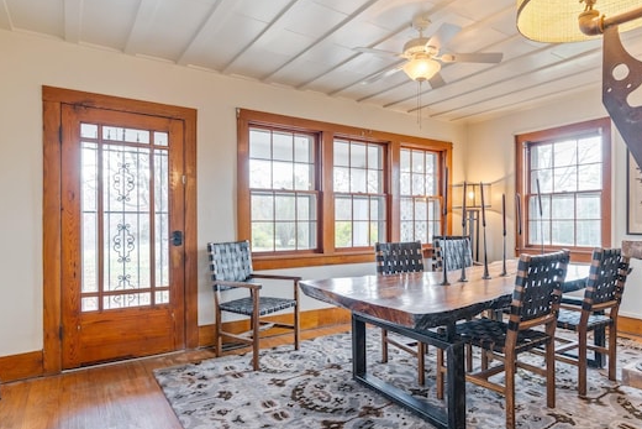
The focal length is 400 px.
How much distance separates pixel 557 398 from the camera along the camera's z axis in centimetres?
270

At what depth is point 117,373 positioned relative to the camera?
3.25 metres

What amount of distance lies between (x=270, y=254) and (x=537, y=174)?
3638mm

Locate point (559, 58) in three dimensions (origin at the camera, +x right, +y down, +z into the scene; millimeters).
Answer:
(2159, -1405, 3599)

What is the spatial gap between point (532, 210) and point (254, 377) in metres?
4.20

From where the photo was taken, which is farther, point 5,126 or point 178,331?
point 178,331

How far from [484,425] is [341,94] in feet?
12.0

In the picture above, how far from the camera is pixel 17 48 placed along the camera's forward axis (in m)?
3.14

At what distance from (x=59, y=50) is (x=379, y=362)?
12.2ft

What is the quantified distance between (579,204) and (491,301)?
3.31 meters

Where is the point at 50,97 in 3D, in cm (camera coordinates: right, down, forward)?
(-220, -95, 325)

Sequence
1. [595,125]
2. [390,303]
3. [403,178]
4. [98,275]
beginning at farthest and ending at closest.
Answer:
[403,178]
[595,125]
[98,275]
[390,303]

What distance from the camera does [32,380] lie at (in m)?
3.10

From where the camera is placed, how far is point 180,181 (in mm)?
3817

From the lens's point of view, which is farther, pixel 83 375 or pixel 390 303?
pixel 83 375

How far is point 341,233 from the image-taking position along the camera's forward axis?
5005mm

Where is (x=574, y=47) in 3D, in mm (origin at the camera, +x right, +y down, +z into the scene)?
(2133, -1400, 3347)

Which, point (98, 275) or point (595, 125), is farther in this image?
point (595, 125)

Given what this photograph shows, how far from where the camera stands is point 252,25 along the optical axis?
121 inches

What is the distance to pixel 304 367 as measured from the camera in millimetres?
3311

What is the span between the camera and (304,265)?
180 inches

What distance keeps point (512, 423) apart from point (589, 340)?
2.01 metres

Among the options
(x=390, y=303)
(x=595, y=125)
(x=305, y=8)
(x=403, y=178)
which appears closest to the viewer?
(x=390, y=303)
